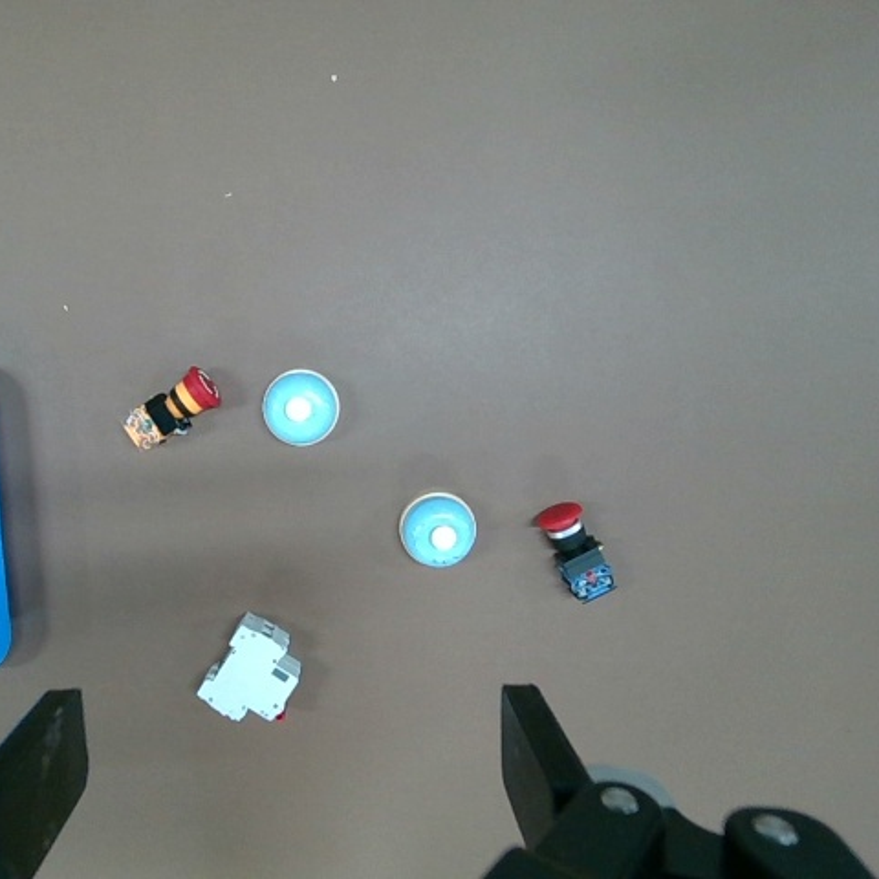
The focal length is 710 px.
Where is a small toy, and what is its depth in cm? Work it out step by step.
Position in the image: (255, 678)
Edges: (231, 719), (284, 629)
Apparent span = √((284 − 231)² + (719 − 629)²) = 104 px
Real span ≈ 8.5 cm
Depth = focal length × real span ÷ apparent span = 710 × 8.5 ÷ 104 = 58.0 cm
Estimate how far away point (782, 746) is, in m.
0.621
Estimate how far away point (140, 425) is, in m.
0.577
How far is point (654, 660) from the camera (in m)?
0.616
